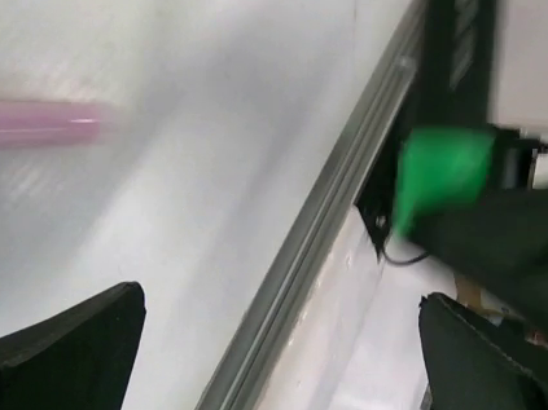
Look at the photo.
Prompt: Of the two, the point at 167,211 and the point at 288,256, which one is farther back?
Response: the point at 288,256

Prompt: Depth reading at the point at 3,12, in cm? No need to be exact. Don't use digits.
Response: twenty-one centimetres

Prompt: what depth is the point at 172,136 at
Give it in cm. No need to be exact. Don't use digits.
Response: twenty-nine centimetres

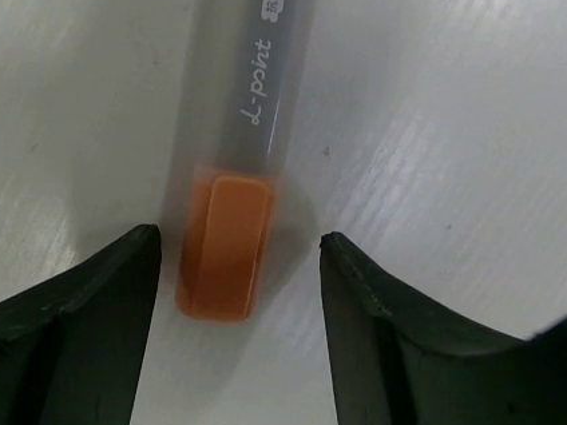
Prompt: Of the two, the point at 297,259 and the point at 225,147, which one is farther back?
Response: the point at 297,259

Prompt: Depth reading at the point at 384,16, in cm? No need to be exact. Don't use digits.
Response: fourteen centimetres

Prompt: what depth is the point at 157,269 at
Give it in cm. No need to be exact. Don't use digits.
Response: fifteen centimetres

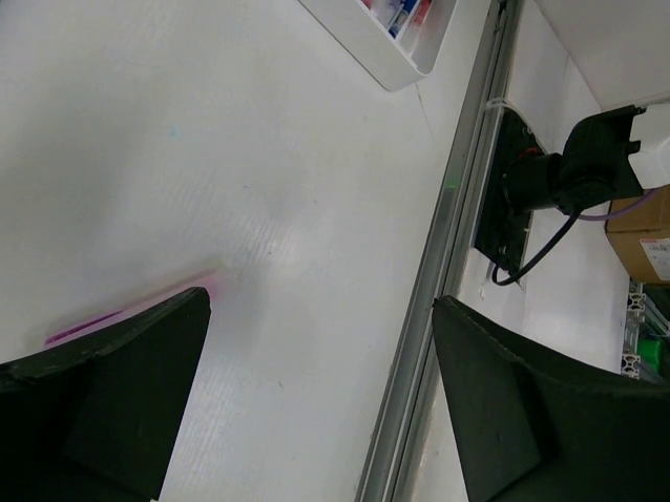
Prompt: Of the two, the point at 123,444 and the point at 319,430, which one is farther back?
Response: the point at 319,430

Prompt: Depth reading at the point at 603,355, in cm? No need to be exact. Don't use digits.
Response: sixty-nine centimetres

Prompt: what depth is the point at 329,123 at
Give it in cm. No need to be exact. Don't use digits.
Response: thirty-five centimetres

